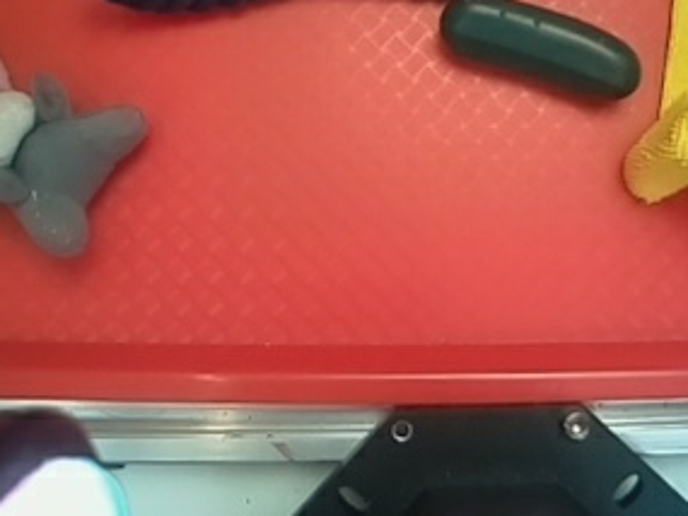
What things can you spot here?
I can see a red tray, a grey figure with rounded limbs, a dark green rounded object, a yellow object, part of a dark purple object, a metal rail, a black bracket with screws, and a dark and white shape in the lower left corner.

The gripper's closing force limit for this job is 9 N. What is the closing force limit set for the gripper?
The closing force limit is 9 N.

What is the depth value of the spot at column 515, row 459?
I'd say 27.0 centimeters.

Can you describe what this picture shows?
It is a close view looking down on a textured red tray with several objects around its surface, beside a metal rail and a black bracket.

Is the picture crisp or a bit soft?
It looks a bit soft, with fine detail slightly blurred.

